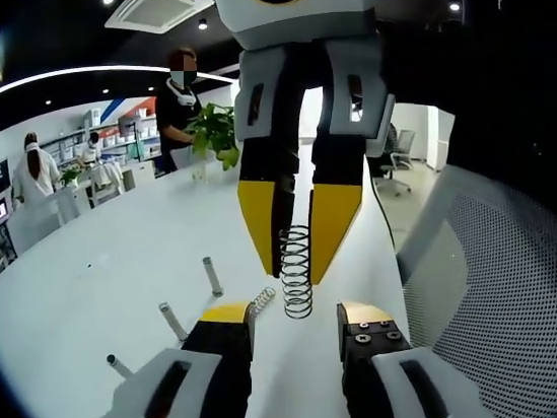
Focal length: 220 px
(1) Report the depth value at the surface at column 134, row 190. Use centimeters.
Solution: around 91.7 cm
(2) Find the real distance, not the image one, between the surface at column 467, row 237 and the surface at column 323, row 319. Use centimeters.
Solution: around 18.8 cm
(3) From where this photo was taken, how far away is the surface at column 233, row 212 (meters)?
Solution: around 0.527 m
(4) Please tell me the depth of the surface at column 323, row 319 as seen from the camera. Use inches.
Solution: around 8.3 in
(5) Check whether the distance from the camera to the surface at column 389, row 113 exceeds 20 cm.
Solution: no
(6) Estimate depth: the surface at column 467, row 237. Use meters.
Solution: around 0.166 m
